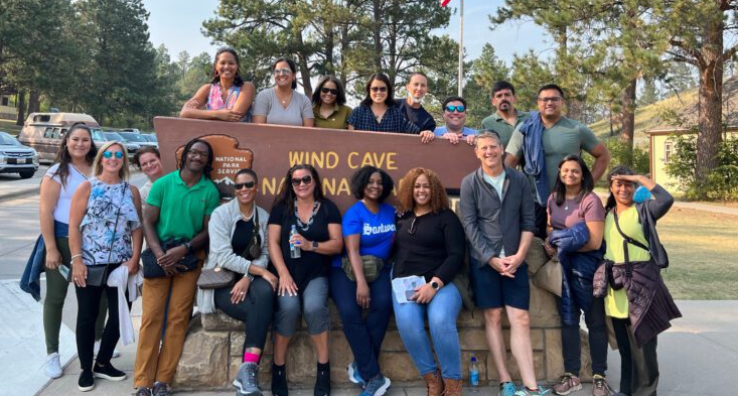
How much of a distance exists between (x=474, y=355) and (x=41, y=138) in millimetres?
24126

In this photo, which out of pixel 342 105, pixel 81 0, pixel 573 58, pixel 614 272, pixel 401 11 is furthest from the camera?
pixel 81 0

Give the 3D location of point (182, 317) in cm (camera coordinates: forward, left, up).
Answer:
(343, 119, -77)

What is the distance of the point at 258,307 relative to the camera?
3323 mm

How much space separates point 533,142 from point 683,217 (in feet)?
40.4

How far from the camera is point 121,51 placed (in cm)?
4552

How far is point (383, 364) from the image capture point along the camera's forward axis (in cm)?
361

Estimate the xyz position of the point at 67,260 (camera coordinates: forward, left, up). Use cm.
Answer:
(357, 200, -42)

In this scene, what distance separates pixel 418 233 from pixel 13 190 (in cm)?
1449

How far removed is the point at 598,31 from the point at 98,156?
16.1 meters

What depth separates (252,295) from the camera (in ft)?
11.1

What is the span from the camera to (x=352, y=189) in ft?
11.8

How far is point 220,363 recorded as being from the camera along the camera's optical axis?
11.5 ft

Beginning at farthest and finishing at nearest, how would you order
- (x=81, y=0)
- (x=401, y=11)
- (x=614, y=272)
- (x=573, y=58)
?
(x=81, y=0) → (x=401, y=11) → (x=573, y=58) → (x=614, y=272)

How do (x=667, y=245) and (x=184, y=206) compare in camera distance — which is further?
(x=667, y=245)

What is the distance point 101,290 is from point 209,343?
2.54ft

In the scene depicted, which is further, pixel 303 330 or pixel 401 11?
pixel 401 11

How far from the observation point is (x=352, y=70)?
21723mm

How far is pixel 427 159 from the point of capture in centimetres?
435

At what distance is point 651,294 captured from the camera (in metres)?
3.20

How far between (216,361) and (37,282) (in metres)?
1.37

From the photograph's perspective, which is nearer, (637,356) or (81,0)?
(637,356)

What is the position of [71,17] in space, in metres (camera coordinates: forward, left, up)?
(44.46, 24.63, 14.95)
